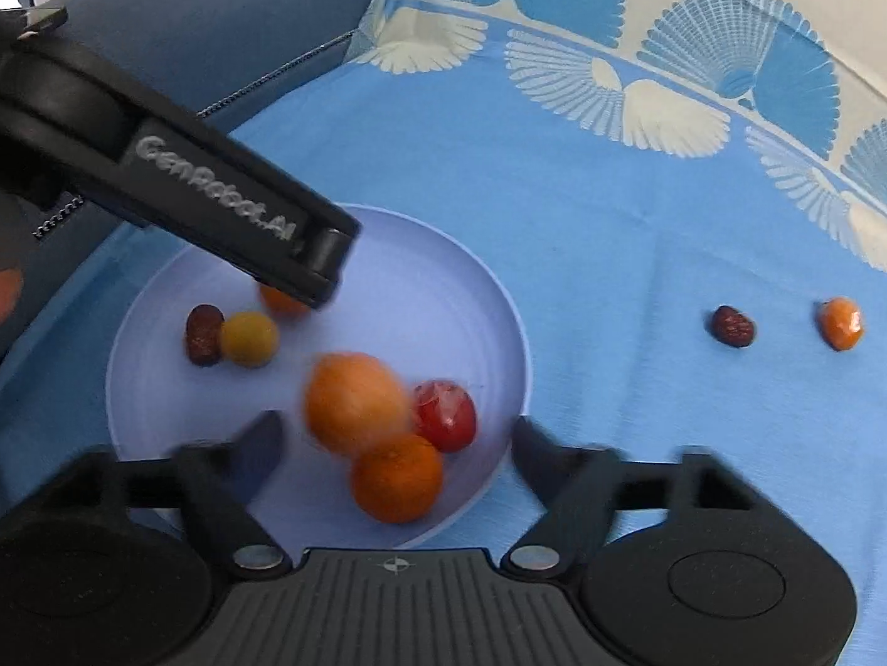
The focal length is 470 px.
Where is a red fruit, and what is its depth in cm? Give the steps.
Pixel: (445, 410)
Edges: (442, 380), (449, 452)
Apparent size = √((449 − 442)² + (452 − 380)²) = 72 px
Actual size ≈ 3.2 cm
Distance = focal length × actual size / apparent size = 470 × 3.2 / 72 = 20.9 cm
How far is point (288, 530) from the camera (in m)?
0.175
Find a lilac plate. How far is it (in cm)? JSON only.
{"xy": [417, 302], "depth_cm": 24.8}
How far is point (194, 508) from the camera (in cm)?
6.9
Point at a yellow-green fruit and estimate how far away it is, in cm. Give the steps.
Pixel: (249, 336)
Edges: (249, 311), (249, 367)
Apparent size = 367 − 311 = 56 px
Actual size ≈ 2.7 cm
Distance = focal length × actual size / apparent size = 470 × 2.7 / 56 = 22.7 cm
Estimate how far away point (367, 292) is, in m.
0.252
